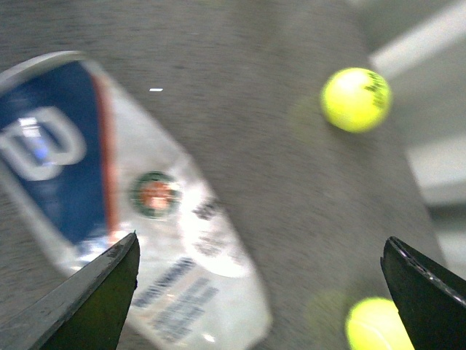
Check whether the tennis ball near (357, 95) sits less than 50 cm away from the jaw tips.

Yes

